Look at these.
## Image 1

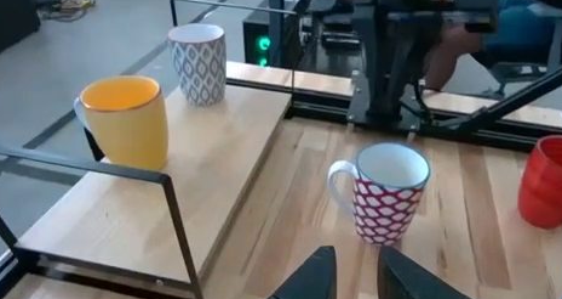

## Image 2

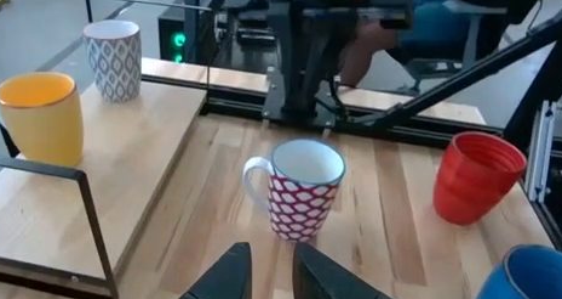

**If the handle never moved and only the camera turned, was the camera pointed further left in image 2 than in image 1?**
no

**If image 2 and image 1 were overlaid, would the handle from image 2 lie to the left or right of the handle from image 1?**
left

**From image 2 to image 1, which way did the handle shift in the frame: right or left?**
right

